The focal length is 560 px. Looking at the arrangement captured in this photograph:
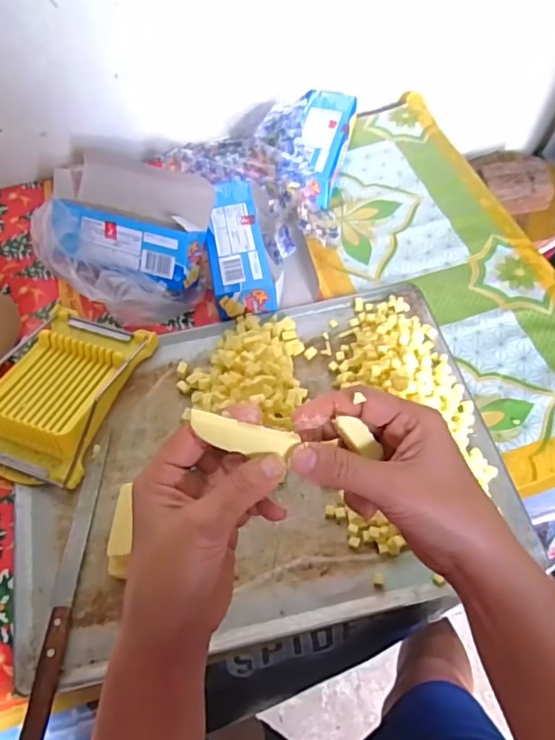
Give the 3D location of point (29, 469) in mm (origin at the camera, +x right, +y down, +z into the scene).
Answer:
(-239, 96, 525)

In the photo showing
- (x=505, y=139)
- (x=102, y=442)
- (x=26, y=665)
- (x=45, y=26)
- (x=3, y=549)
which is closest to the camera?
(x=26, y=665)

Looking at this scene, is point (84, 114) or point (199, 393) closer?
point (199, 393)

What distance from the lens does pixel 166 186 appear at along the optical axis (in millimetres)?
644

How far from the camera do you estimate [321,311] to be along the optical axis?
632 mm

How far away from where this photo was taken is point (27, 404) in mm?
534

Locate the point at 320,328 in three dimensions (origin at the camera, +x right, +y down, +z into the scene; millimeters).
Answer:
(47, -46, 621)

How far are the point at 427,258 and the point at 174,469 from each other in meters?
0.468

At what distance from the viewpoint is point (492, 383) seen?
581 mm

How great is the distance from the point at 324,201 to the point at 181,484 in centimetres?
48.4

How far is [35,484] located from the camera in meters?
0.521

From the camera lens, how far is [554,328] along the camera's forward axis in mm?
613

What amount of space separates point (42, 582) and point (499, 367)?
491 millimetres

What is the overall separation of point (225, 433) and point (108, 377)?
289 millimetres

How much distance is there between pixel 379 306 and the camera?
0.630 metres

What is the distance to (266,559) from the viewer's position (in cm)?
49.0

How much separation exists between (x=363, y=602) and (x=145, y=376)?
0.313 m

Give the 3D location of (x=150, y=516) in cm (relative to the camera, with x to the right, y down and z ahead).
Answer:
(-7.0, 8.1, 30.2)

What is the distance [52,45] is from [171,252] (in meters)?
0.282

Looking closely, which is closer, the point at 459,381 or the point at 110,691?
the point at 110,691

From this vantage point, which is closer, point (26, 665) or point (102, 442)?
point (26, 665)

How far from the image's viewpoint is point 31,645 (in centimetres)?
45.0

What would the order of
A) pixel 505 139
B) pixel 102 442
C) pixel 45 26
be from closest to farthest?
pixel 102 442 < pixel 45 26 < pixel 505 139
